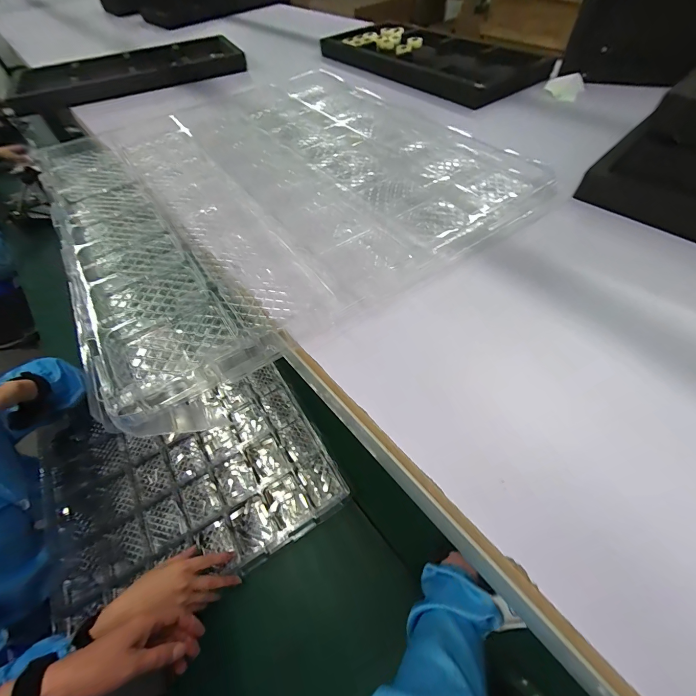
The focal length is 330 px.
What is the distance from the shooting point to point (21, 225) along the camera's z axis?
4.073 ft

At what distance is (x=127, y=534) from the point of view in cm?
60.9

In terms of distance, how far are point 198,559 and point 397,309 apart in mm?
501

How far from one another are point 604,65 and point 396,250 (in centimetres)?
65.3

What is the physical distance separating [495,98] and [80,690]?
959mm

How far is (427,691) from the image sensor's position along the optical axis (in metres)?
0.30

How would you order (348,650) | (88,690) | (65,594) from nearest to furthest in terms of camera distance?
(88,690) → (348,650) → (65,594)

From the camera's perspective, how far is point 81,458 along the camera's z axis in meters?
0.70

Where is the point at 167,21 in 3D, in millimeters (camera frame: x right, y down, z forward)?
(-575, -1044, 1046)

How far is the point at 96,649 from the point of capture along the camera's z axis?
1.130 ft

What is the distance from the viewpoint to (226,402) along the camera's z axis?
29.57 inches

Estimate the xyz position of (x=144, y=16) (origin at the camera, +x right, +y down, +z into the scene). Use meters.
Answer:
(-0.710, -1.155, 1.141)

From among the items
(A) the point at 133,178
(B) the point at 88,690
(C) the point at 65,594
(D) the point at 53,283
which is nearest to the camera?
(B) the point at 88,690

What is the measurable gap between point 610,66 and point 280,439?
955mm

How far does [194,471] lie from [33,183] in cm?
120.7

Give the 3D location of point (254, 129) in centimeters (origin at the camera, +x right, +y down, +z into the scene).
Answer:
(-15.5, -36.3, 54.4)

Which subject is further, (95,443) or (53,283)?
(53,283)

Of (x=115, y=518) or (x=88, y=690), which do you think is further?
(x=115, y=518)

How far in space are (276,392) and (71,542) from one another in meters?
0.46

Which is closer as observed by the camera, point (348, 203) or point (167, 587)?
point (348, 203)

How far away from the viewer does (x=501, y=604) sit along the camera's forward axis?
20.92 inches

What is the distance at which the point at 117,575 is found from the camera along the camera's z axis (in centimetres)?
57.6

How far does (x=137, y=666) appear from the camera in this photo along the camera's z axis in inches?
13.54
